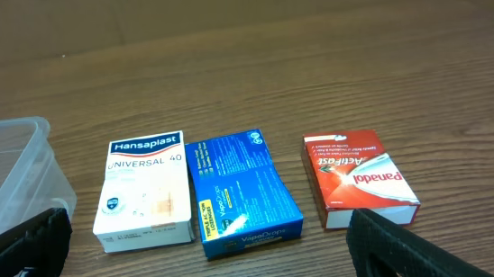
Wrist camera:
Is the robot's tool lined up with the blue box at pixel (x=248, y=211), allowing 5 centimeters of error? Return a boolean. false
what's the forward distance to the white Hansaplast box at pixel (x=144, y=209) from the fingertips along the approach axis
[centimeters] 11.8 centimeters
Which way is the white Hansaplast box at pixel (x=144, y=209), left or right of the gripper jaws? left
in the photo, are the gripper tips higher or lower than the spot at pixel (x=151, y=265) higher
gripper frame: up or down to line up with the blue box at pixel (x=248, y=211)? down
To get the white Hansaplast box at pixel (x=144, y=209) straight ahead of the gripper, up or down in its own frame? down
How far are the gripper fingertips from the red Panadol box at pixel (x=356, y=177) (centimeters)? 20.1 centimeters
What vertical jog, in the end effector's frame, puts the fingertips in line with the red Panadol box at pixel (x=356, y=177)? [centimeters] down: 7.8 centimeters
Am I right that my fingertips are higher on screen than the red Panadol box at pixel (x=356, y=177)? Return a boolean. false
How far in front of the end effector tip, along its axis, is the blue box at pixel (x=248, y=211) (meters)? 0.110 meters
